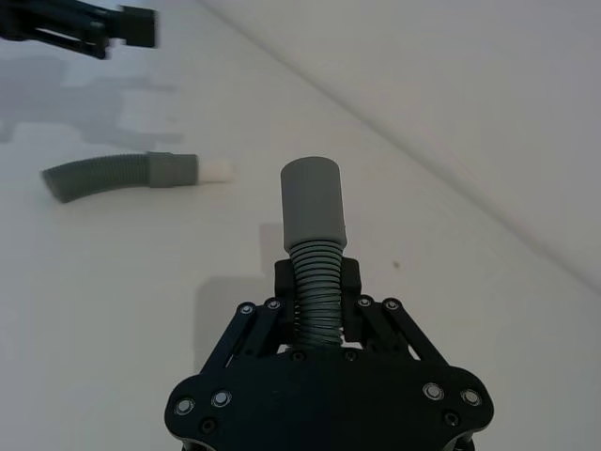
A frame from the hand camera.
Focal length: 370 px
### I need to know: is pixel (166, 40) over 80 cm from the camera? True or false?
False.

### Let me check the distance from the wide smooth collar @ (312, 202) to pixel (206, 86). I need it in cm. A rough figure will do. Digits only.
31

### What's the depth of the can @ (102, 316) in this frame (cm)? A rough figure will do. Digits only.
Not visible.

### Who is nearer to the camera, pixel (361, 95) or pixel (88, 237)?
pixel (88, 237)

